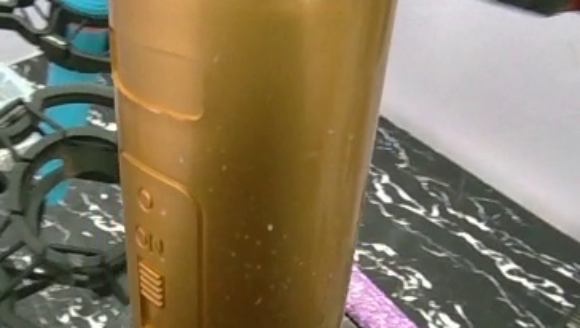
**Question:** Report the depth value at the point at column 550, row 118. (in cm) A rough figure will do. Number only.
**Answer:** 88

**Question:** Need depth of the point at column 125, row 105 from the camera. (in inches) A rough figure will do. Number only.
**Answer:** 3

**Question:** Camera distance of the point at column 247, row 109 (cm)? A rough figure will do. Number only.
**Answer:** 8

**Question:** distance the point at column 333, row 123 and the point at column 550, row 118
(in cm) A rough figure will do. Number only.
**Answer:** 86

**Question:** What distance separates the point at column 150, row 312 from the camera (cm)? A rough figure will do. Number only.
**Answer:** 9

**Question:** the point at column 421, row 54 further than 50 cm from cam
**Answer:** yes

